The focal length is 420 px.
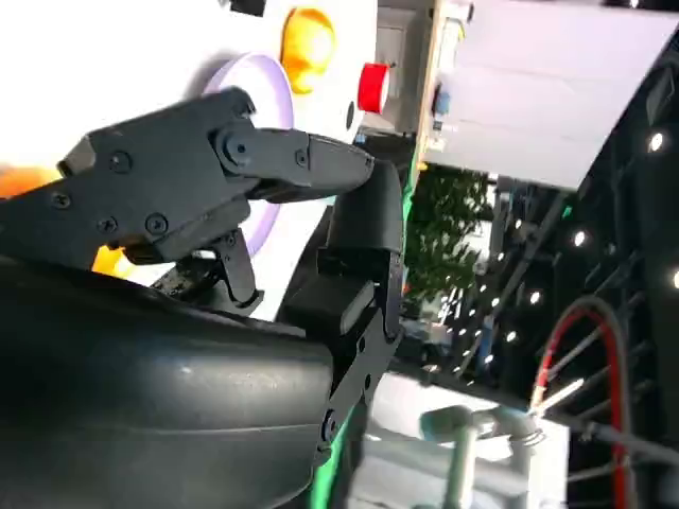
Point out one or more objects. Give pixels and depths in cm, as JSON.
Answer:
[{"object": "plate", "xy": [267, 95], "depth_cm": 41.0}]

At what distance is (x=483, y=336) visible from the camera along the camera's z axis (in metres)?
5.33

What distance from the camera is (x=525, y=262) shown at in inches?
194.14

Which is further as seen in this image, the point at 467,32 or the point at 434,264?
the point at 434,264

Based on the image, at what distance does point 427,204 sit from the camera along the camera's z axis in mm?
4065

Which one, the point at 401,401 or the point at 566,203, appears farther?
the point at 566,203

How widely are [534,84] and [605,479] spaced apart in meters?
3.38

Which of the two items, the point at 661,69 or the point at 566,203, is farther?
the point at 566,203

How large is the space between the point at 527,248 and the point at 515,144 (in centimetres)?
275.9

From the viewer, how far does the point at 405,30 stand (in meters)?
2.09

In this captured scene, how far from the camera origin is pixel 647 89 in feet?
11.65

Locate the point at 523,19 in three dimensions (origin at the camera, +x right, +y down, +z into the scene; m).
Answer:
(0.865, -1.132, 1.944)

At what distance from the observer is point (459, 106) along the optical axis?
7.700ft

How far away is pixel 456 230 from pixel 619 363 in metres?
1.81

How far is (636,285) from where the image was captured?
365.7cm

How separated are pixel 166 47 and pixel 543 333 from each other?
5573 mm

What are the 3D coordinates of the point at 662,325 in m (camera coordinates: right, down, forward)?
(2.415, 0.500, 3.085)

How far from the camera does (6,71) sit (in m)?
0.18
